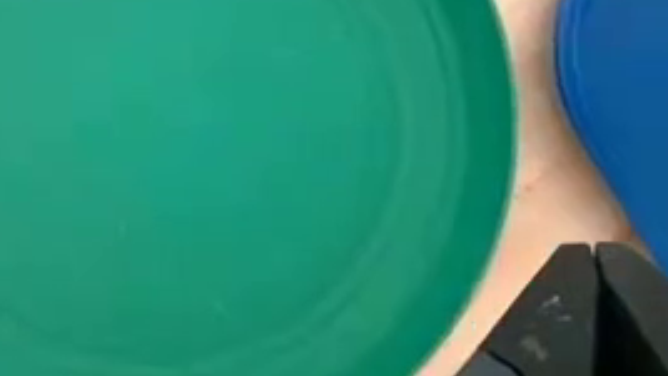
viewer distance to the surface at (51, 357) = 30 cm
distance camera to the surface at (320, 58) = 33 cm
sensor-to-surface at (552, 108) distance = 35 cm
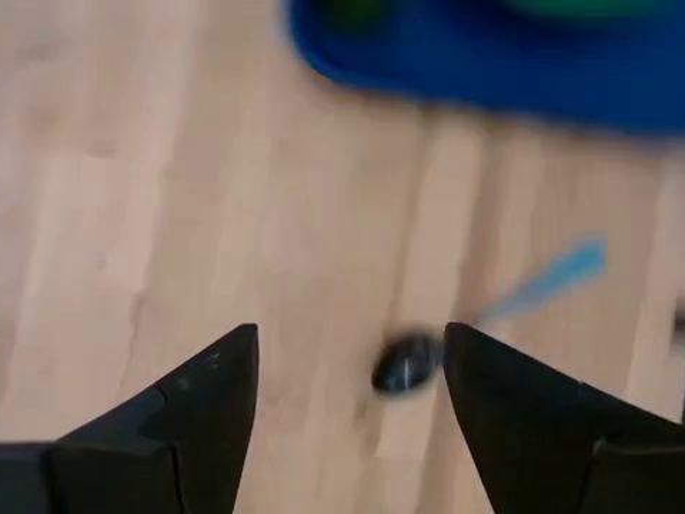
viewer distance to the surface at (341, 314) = 35 cm
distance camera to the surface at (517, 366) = 8 cm
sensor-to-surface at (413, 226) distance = 35 cm
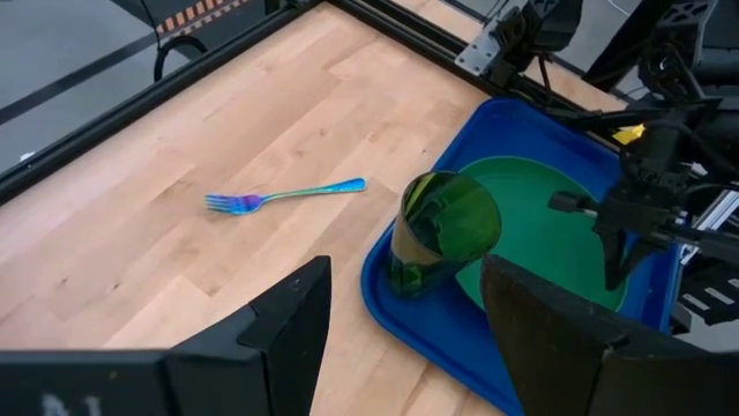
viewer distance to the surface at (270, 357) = 6 cm
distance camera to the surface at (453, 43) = 67 cm
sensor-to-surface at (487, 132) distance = 60 cm
